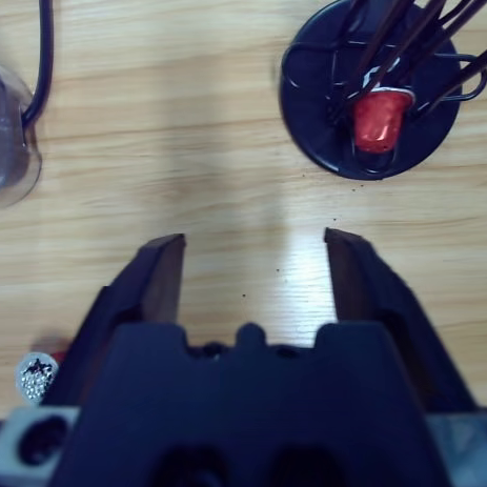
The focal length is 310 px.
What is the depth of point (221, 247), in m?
0.21
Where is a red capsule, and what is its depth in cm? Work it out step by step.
Pixel: (379, 122)
Edge pixels: (354, 108), (401, 128)
Apparent size = √((401 - 354)² + (128 - 108)²) = 51 px
Actual size ≈ 2.6 cm
Distance from the camera = focal length × actual size / apparent size = 310 × 2.6 / 51 = 15.8 cm
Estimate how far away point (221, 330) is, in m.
0.21
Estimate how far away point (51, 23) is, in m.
0.20
